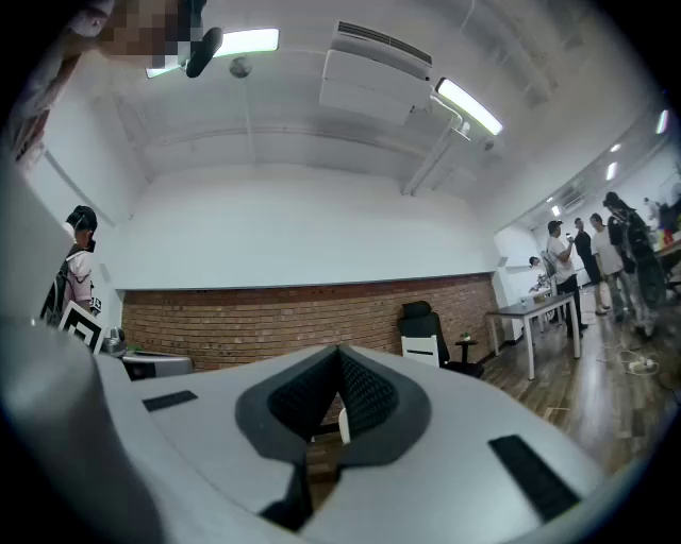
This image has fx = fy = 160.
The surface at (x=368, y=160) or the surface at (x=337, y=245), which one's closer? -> the surface at (x=337, y=245)
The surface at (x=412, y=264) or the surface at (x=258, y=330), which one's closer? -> the surface at (x=258, y=330)
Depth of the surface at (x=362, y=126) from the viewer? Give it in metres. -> ~1.56 metres
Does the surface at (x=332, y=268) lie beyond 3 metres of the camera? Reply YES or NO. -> NO
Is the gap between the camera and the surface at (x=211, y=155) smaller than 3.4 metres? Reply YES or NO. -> YES
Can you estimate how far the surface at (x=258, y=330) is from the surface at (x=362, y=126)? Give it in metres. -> ~2.50 metres
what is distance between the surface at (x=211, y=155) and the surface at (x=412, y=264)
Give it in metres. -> ~2.83 metres
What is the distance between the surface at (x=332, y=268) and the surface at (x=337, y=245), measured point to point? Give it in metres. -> ~0.25 metres
